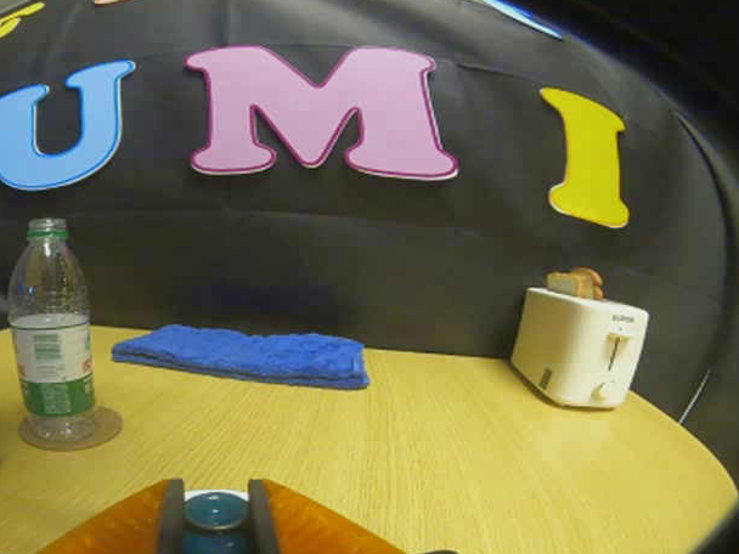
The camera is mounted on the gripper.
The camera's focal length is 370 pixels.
**Question:** how far away is the bottle located at (54,352) from the camera in this shot
In meters, please.
**Answer:** It's roughly 0.170 m from the lens.

**Question:** Looking at this photo, what's the depth of the surface at (151,94) in meters?
**Answer:** It's roughly 0.430 m from the lens.

**Question:** The surface at (257,334) and the surface at (209,436): which of them is farther from the lens?
**Answer:** The surface at (257,334) is further away.

**Question:** From where this photo was taken, how far away is the surface at (354,266) in meters?
**Answer:** Around 0.542 m.

